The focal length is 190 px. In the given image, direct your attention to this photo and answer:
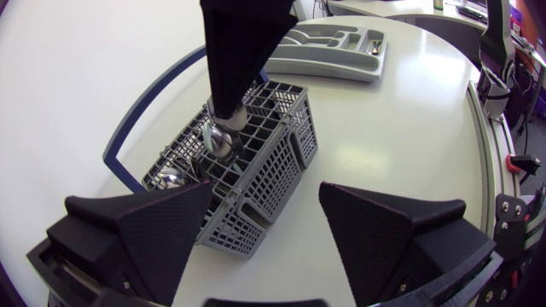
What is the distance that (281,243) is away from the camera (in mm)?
232

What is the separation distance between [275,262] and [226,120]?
0.197 meters

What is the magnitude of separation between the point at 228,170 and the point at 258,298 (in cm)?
17.6

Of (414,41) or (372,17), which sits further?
(372,17)

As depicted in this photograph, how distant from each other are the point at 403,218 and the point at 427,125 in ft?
1.079

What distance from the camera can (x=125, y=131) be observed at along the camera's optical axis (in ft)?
0.448

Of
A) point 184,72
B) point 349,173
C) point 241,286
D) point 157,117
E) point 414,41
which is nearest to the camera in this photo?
point 241,286

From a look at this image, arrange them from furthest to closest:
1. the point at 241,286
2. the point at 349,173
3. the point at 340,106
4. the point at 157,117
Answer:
the point at 157,117
the point at 340,106
the point at 349,173
the point at 241,286

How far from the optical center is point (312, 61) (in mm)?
409

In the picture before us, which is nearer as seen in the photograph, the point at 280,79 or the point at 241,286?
the point at 241,286

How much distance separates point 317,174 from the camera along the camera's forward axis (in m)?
0.283

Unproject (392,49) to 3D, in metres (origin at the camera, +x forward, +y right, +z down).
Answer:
(0.436, 0.379, -0.267)

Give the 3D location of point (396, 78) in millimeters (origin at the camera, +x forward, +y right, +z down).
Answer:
(354, 301, -139)

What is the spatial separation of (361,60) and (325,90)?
13.3 cm

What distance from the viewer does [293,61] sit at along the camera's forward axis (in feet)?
1.432

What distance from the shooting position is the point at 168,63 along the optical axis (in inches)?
24.40

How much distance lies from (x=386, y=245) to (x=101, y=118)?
70.8 centimetres

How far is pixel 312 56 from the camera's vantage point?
48.2 centimetres

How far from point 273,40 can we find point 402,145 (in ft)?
0.919

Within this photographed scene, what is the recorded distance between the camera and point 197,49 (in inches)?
7.08

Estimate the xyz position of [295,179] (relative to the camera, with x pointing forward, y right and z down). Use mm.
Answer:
(271, 44, 58)

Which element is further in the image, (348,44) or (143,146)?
(143,146)

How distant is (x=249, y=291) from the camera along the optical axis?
0.197m
